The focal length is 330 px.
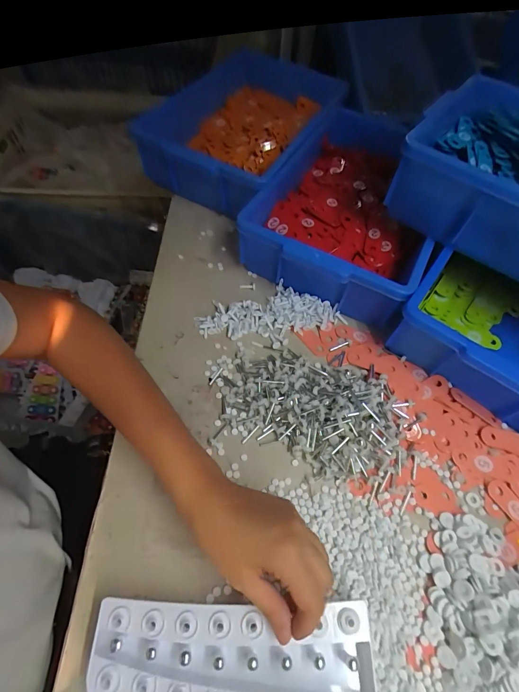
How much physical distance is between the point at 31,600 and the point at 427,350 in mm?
479

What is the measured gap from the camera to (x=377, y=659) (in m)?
0.294

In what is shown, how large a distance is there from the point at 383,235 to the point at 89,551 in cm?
53.0

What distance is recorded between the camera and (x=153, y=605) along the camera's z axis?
27.9 centimetres

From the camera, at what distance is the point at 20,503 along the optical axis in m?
0.318

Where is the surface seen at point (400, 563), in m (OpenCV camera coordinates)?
(0.141, 0.218, 0.331)

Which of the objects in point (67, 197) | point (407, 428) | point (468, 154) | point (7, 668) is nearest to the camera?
point (7, 668)

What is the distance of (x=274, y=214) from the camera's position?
1.589ft

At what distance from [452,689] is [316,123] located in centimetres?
69.7

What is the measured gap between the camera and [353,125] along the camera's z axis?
0.564 meters

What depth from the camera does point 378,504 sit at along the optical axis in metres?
0.356

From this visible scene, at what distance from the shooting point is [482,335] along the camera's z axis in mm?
469

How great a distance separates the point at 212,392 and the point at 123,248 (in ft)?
2.410

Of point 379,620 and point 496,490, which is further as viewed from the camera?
point 496,490

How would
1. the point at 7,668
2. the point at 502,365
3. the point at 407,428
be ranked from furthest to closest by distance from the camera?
the point at 407,428 → the point at 502,365 → the point at 7,668

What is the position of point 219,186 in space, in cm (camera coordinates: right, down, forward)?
(-5.9, -23.3, 48.3)

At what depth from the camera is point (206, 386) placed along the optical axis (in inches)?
16.26

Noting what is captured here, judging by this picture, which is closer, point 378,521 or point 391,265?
point 378,521

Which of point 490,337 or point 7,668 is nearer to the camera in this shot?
point 7,668

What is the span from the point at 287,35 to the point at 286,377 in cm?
79.7

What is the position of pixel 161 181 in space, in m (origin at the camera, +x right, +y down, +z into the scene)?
(-0.164, -0.277, 0.556)

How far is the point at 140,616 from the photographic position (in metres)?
0.273

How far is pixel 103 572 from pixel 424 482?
0.343m
